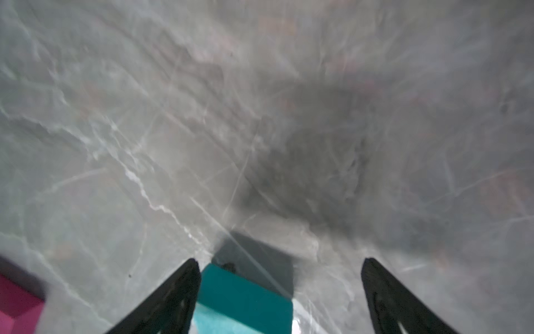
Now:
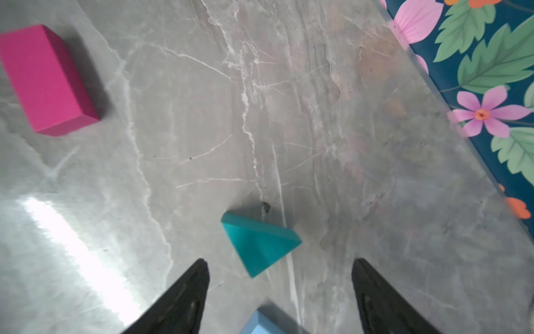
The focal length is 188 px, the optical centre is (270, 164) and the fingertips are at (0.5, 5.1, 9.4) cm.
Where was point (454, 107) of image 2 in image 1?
out of view
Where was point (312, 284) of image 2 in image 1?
[340, 311]
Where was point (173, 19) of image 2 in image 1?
[25, 161]
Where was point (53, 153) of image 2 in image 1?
out of view
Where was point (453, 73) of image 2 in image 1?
out of view
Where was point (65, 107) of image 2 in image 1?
out of view
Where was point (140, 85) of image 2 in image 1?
[47, 245]
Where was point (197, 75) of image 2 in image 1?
[79, 194]
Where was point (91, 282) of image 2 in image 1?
out of view
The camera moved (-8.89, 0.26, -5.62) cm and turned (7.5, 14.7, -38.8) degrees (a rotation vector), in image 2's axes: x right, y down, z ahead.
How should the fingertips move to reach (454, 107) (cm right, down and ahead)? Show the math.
Same point in image 1: out of view, so can't triangulate
Depth by eye ≈ 20.7 cm
Right of the camera ≈ 20.4 cm
Down from the camera ≈ -5.9 cm
From the fingertips = (right, down, depth) - fingertips = (20.4, -5.9, 20.7) - (0.5, 5.1, 9.4) = (19.9, -11.0, 11.3) cm
Would closing now pinch that exact spot? no
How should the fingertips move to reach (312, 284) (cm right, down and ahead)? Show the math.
Same point in image 1: (340, 311)
Lens distortion: small
Corrected for the turn = (340, 311) rotated by (-7.5, -14.7, 38.8) degrees = (169, 353)
Disparity in x = 169 - 312 = -143 px
Pixels from centre = 169 - 270 = -101 px
Depth = (focal length * move right - pixels from centre * move ahead) / disparity = (188 * (-8.89) - (-101) * (-5.62)) / (-143) = (-1671.32 - 567.62) / (-143) = -2238.94 / (-143) = 15.7 cm
Right of the camera ≈ 3.6 cm
Down from the camera ≈ 9.4 cm
From the fingertips = (right, down, depth) - fingertips = (3.6, 9.4, 15.7) - (0.5, 5.1, 9.4) = (3.1, 4.3, 6.3) cm
Would closing now pinch that exact spot? no
